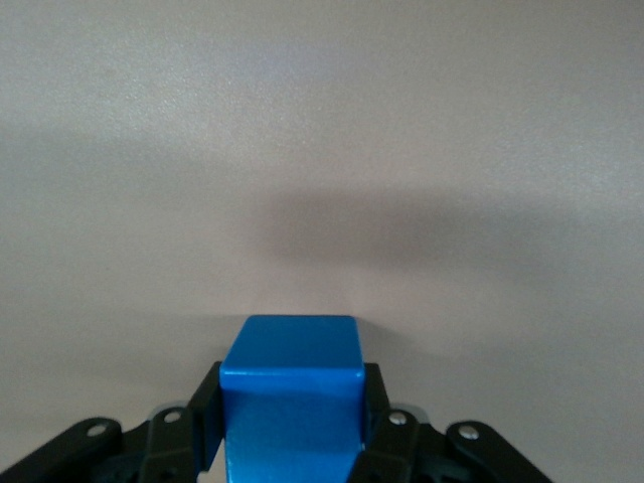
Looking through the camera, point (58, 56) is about 15.8 cm away.
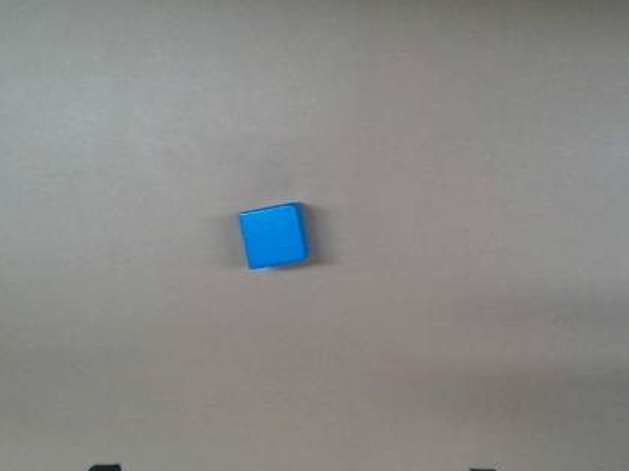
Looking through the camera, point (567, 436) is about 54.1 cm away.
